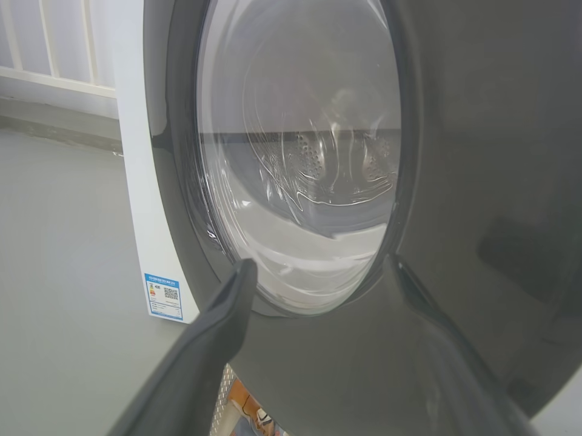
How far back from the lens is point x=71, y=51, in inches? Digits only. 48.5
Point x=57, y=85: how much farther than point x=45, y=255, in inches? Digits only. 20.4
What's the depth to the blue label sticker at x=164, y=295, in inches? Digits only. 23.3
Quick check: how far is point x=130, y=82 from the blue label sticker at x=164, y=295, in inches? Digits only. 14.5
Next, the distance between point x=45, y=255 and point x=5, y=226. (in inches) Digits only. 7.1
